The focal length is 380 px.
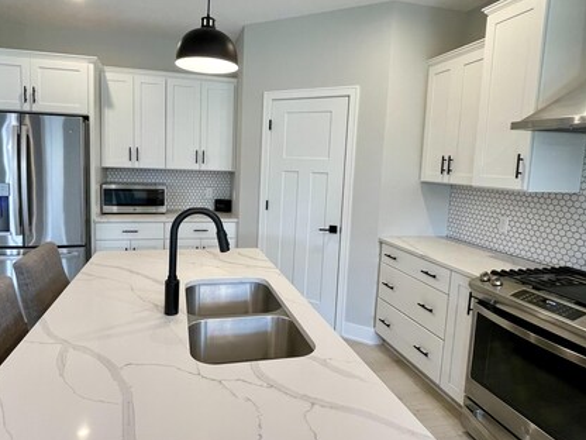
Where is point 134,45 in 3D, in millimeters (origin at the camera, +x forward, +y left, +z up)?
(3757, 1640, 1798)

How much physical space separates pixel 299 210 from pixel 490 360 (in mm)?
1798

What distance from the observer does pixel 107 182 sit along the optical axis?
149 inches

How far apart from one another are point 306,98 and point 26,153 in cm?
233

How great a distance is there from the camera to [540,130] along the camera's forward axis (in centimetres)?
211

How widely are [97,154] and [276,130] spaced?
1680mm

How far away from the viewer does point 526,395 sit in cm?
190

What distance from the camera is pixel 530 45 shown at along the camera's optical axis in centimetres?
211

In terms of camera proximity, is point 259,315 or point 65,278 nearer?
point 259,315

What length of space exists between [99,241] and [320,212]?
6.54 ft

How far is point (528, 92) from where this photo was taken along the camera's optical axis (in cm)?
214

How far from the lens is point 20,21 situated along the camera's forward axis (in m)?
3.39

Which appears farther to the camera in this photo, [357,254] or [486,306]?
[357,254]

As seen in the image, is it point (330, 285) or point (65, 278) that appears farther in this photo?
point (330, 285)

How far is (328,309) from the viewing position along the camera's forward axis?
339cm

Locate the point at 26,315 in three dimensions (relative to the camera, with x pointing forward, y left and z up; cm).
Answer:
(157, 113, -40)

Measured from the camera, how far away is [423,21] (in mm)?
3015

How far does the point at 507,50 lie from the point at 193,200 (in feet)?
10.0

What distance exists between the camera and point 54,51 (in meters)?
3.57

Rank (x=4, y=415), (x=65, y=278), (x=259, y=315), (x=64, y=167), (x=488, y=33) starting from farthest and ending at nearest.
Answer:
(x=64, y=167), (x=488, y=33), (x=65, y=278), (x=259, y=315), (x=4, y=415)

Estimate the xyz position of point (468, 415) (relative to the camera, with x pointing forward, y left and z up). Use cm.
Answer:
(224, -95, -106)

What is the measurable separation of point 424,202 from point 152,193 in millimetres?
2483

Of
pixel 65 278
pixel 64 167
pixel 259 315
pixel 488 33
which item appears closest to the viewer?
pixel 259 315
